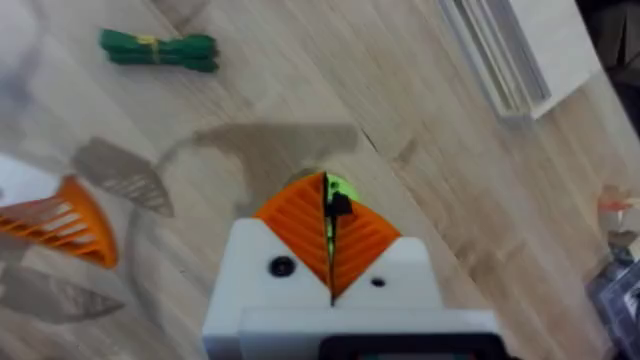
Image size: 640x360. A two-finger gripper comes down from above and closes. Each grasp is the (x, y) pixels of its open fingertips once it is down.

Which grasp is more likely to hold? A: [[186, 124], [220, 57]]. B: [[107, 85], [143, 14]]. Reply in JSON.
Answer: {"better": "B", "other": "finger_hits_object"}

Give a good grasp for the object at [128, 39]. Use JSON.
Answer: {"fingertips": [[163, 29], [163, 76]]}

